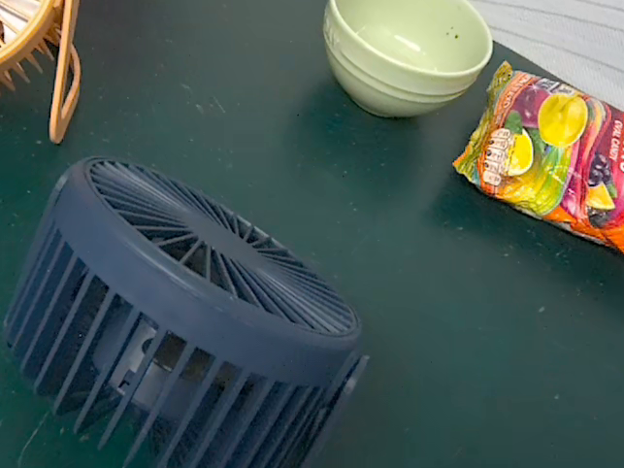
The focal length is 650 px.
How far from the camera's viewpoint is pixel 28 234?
0.342 m

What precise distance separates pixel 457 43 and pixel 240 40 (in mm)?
161

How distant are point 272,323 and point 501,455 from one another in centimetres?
19.5

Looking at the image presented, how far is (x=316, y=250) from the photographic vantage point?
40.2 cm

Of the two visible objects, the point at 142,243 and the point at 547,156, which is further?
the point at 547,156

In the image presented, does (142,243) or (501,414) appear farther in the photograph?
(501,414)

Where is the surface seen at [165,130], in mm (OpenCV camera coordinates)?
(-99, -64, 422)

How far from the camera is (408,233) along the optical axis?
43.6cm

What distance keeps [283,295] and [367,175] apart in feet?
0.737

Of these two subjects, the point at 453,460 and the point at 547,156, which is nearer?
the point at 453,460

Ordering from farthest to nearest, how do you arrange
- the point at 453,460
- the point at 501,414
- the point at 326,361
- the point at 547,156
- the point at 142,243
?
the point at 547,156 → the point at 501,414 → the point at 453,460 → the point at 326,361 → the point at 142,243

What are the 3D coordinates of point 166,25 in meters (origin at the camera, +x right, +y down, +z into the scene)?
(-0.114, -0.150, 0.489)

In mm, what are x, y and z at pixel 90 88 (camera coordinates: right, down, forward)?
(-151, -92, 423)

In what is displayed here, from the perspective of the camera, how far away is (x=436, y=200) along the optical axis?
18.26 inches

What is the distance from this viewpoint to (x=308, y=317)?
243mm

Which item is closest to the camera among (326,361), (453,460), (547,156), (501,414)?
(326,361)

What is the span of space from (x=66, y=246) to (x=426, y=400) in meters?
0.222

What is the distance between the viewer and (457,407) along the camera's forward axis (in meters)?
0.369

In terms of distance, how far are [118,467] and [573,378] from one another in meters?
0.264

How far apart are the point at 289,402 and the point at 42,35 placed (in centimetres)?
22.9

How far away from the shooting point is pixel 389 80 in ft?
1.434

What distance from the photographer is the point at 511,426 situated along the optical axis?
0.373m

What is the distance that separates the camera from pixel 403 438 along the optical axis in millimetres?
346
